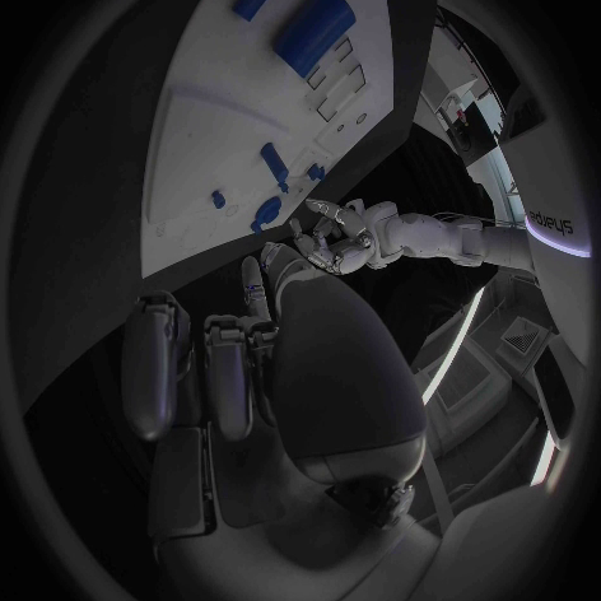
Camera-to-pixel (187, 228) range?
Approximately 20.4 centimetres.

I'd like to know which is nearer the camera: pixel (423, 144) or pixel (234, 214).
Pixel (234, 214).

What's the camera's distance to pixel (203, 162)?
Approximately 12.3 centimetres.

